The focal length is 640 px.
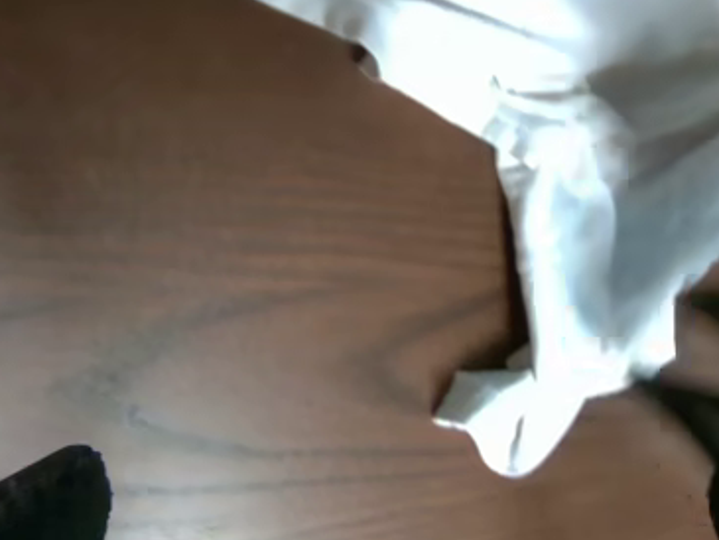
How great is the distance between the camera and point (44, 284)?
0.237 metres

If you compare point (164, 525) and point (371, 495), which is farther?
point (371, 495)

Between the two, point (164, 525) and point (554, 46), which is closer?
point (164, 525)

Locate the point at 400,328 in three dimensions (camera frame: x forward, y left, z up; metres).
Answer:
(0.295, -0.020, -0.027)

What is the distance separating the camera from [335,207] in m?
0.275

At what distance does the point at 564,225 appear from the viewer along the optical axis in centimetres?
30.9

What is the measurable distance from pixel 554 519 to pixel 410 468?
0.101 metres

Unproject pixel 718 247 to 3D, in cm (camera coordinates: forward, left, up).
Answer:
(34.7, -20.4, 1.3)

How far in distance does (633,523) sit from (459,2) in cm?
30.8

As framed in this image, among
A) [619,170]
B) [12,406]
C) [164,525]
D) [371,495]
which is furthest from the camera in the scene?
[619,170]

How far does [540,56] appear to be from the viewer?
30.6 centimetres

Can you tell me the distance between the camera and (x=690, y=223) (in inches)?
13.39

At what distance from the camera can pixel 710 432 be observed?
0.235 metres

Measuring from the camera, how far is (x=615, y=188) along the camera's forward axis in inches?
13.02

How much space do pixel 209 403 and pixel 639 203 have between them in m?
0.240

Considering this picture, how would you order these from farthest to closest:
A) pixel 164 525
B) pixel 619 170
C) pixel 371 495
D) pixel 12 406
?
pixel 619 170, pixel 371 495, pixel 164 525, pixel 12 406

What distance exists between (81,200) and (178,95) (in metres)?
0.052

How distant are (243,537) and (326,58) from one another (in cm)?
20.4

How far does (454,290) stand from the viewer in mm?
304

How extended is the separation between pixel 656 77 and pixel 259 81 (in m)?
0.222

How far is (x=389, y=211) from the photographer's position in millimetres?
285

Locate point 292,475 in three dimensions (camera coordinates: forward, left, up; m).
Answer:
(0.283, 0.028, -0.089)

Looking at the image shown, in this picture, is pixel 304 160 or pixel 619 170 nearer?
pixel 304 160
